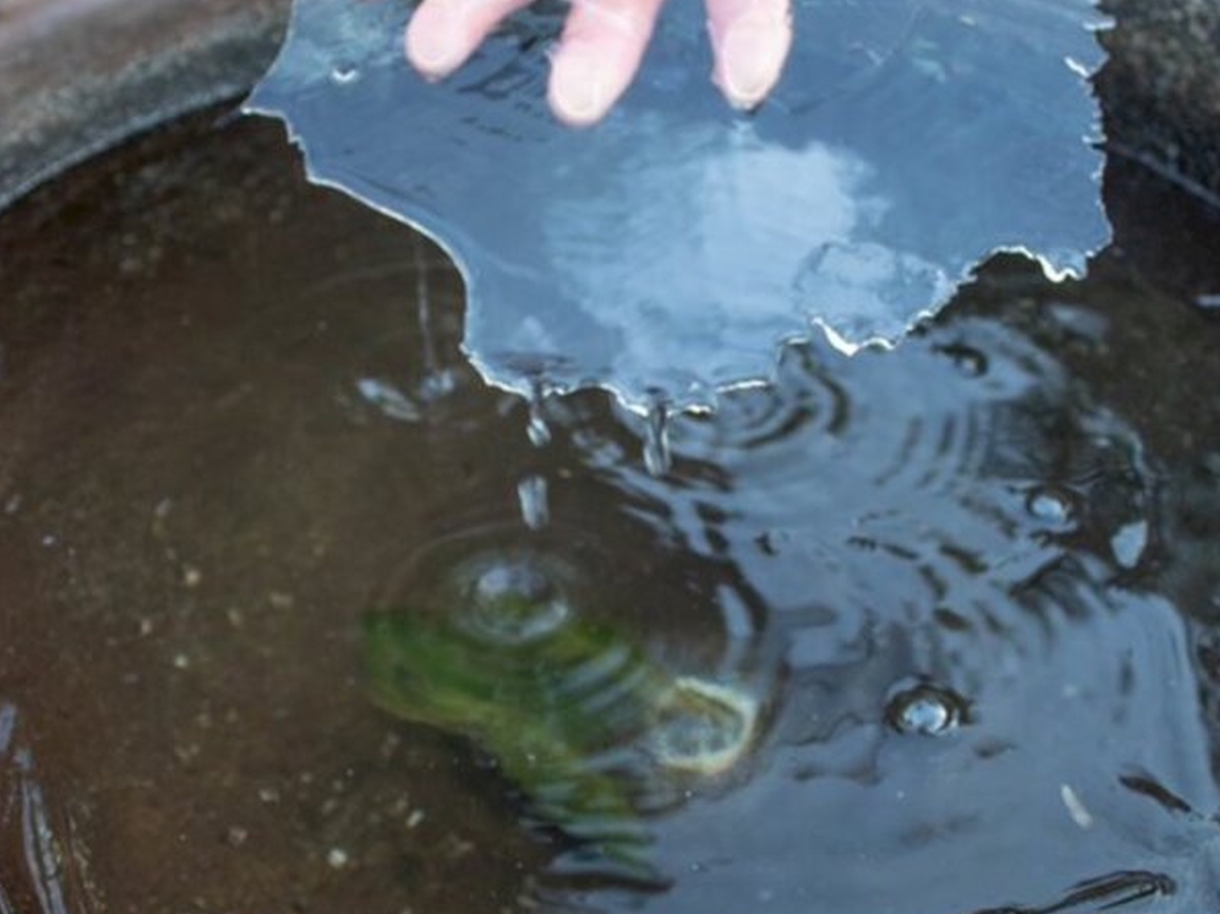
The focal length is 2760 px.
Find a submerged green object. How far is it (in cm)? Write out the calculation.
Position in the image: (560, 710)
Edge pixels: (363, 630), (724, 771)
Apparent span = √((724 − 363)² + (771 − 630)²) = 388 px
Real span ≈ 9.7 cm
Depth = focal length × real span ÷ apparent span = 2760 × 9.7 ÷ 388 = 69.0 cm
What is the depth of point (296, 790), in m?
0.673
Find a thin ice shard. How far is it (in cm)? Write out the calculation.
Position in the image: (710, 185)
Edge pixels: (312, 179), (1100, 58)
Apparent span = √((1100 − 312)² + (179 − 58)²) = 797 px
Real span ≈ 20.5 cm
Depth = focal length × real span ÷ apparent span = 2760 × 20.5 ÷ 797 = 71.0 cm
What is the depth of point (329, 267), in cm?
83.4
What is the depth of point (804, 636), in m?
0.702
